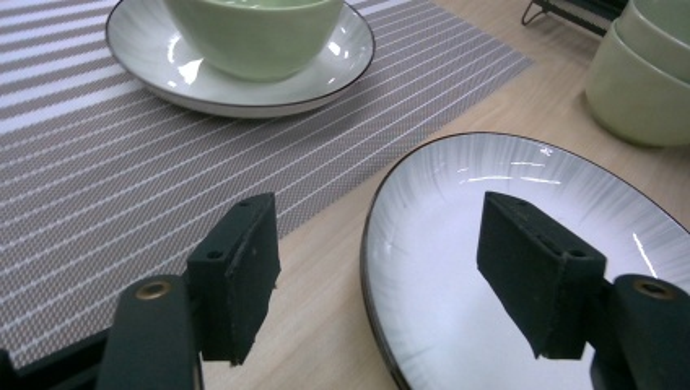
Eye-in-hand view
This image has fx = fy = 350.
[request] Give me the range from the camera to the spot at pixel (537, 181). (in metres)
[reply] 0.213
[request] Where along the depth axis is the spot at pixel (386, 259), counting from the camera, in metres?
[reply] 0.165
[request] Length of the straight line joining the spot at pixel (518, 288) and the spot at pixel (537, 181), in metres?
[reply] 0.155
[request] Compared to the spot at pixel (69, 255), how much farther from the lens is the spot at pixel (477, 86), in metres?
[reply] 0.146
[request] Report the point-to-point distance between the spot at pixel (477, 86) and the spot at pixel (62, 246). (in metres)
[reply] 0.313
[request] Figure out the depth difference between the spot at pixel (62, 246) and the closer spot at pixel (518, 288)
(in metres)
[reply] 0.085
